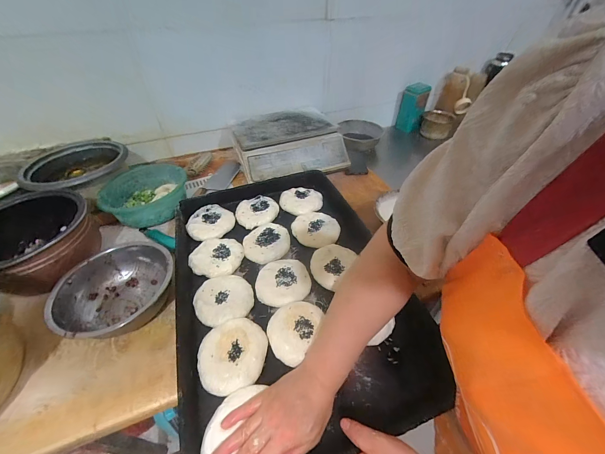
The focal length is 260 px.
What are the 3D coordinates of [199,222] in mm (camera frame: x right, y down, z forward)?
(-248, -11, 632)

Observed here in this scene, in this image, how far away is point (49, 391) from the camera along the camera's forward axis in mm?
409

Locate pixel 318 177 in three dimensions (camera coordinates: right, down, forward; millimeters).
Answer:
(43, -133, 706)

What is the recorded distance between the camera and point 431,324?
44.7 centimetres

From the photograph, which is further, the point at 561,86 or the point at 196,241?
the point at 196,241

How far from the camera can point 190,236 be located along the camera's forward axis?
618mm

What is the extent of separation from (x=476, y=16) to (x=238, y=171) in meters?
0.97

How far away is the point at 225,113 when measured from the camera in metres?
0.88

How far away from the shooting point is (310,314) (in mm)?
472

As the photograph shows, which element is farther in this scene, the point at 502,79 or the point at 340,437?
the point at 340,437

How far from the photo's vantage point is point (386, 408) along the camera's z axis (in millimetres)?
376

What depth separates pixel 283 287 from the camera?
51.8 cm

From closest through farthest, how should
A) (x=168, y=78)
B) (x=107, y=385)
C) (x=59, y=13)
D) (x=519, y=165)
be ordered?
(x=519, y=165)
(x=107, y=385)
(x=59, y=13)
(x=168, y=78)

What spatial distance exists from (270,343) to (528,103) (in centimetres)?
44.0

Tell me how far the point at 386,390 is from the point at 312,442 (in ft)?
0.44

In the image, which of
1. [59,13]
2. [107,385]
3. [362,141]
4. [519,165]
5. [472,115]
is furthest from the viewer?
[362,141]

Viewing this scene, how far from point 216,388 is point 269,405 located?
0.308ft

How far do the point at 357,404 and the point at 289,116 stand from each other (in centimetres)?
75.9

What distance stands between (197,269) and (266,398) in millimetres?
294

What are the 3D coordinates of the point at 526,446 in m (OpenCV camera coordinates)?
(0.160, 0.156, 0.187)

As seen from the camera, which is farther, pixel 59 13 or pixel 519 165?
pixel 59 13

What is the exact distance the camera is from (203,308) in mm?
484

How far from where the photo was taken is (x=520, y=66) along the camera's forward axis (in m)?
0.19
